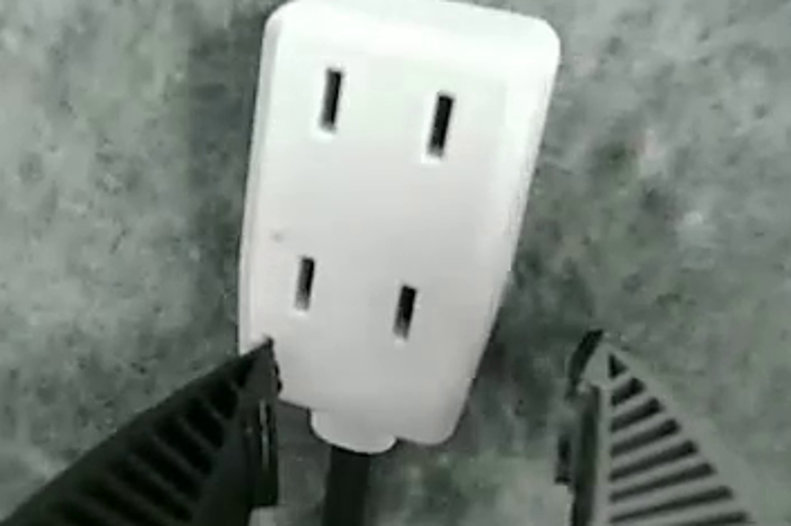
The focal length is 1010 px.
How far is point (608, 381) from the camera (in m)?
0.112
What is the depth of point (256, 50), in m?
0.125
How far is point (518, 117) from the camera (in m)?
0.106
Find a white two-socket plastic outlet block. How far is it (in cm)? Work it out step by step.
Pixel: (388, 224)
Edge pixels: (244, 193), (516, 248)
Apparent size = sqrt((516 - 244)^2 + (248 - 193)^2) = 278 px
Physical size ≈ 3.2 cm
Distance from the camera = focal length * physical size / apparent size = 1010 * 3.2 / 278 = 11.6 cm
